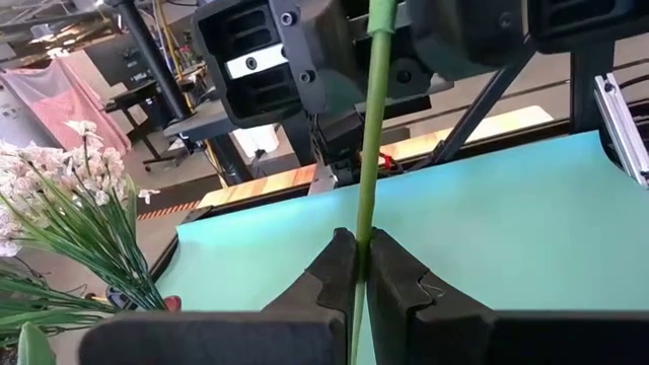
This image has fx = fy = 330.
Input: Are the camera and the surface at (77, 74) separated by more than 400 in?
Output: No.
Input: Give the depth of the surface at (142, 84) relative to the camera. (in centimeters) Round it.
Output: 362
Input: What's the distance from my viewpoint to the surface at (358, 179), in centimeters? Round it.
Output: 57
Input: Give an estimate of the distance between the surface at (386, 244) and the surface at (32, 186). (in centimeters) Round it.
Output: 36
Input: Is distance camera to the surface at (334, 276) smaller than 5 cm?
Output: No.
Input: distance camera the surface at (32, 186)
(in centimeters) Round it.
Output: 30
